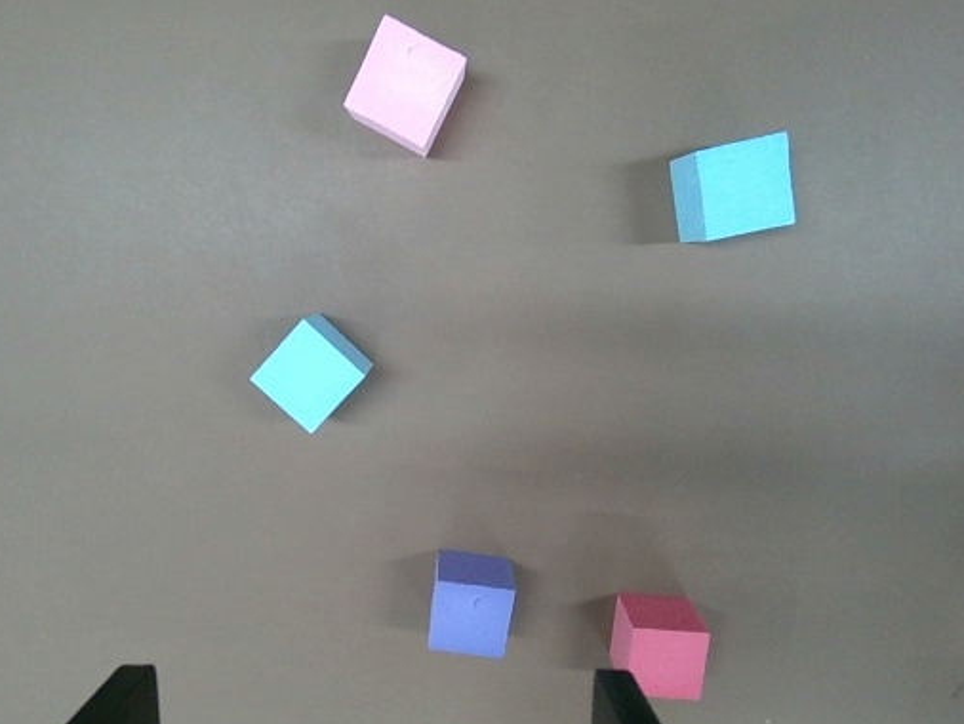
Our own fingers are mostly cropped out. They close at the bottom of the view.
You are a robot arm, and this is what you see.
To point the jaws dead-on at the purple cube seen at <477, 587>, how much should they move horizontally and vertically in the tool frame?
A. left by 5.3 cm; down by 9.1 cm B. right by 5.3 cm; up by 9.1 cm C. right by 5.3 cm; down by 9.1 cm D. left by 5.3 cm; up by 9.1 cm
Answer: C
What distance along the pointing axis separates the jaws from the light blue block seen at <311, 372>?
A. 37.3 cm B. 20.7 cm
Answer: A
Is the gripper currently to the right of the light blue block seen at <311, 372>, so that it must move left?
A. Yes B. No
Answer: A
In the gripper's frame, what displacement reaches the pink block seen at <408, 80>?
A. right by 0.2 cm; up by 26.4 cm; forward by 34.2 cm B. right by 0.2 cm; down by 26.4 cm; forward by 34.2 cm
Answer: A
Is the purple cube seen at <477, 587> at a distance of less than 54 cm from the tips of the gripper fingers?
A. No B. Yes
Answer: B
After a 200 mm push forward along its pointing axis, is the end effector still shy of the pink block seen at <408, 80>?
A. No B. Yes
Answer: B
